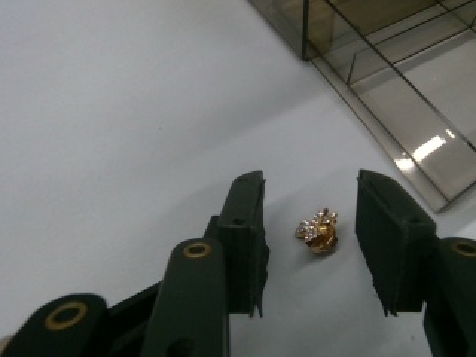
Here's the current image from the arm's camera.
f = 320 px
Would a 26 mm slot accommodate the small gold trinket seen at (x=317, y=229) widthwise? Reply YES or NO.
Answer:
YES
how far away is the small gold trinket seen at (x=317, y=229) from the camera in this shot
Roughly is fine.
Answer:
11 cm, roughly.
